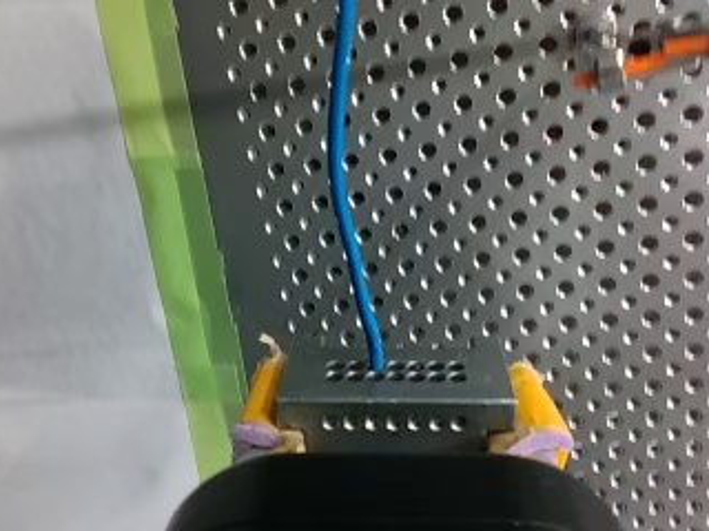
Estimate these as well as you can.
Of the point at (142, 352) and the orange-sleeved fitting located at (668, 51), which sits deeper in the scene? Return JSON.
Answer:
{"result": "point at (142, 352)"}
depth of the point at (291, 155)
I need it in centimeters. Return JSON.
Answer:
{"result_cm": 35}
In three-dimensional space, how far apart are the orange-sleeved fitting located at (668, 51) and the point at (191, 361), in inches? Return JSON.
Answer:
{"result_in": 12}
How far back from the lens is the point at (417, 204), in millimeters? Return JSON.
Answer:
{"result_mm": 339}
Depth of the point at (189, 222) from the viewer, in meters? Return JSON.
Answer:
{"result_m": 0.37}
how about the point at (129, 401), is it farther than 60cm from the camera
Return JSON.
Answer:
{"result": false}
